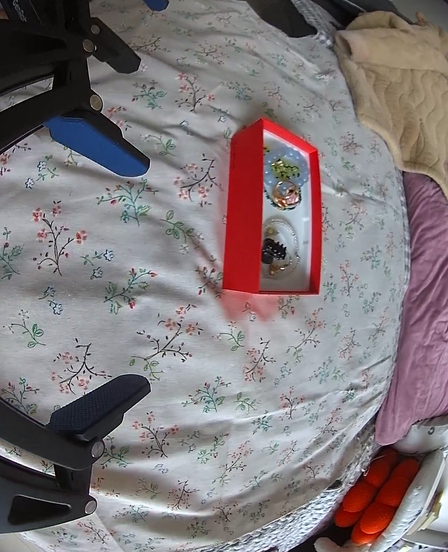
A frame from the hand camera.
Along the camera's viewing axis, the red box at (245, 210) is 8.7 in out.
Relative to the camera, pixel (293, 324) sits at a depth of 11.7 in.
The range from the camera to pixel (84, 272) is 6.9 in.
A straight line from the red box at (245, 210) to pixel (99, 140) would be 6.5 in long.
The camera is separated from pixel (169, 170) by 8.3 in.
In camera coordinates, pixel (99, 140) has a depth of 2.7 in.
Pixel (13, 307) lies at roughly 5.3 in from the camera.
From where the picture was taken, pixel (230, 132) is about 9.6 in away.
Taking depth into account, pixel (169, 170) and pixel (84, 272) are 4.9 in apart.
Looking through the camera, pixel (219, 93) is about 9.1 in away.
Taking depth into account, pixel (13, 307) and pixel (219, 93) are 12.3 in apart.
